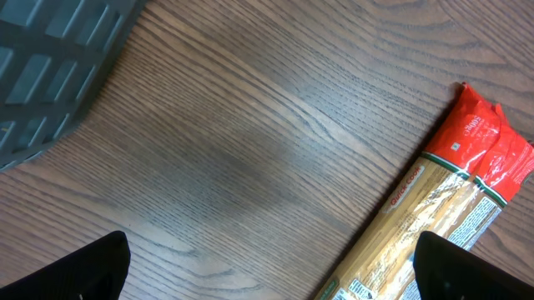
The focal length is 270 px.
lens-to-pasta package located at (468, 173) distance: 22 cm.
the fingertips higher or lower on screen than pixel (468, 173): Lower.
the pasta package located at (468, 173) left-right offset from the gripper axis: 16 cm to the right.
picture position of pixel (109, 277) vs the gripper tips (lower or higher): Lower.
